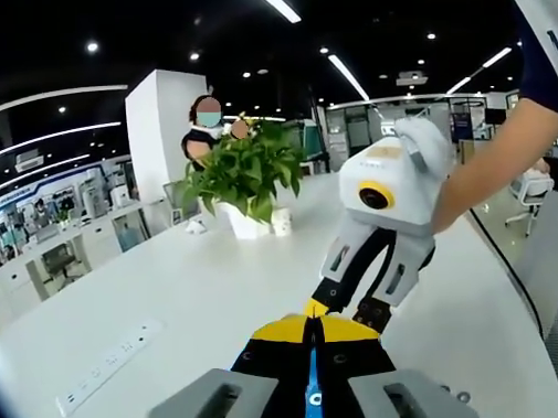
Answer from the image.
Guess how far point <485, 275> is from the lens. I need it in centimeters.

Looks like 26.7 cm.

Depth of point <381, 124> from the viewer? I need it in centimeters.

That's 478.5 cm.

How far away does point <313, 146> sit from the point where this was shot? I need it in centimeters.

182.4 cm, roughly.

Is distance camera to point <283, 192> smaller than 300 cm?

Yes.

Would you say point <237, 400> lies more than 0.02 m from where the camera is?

Yes.

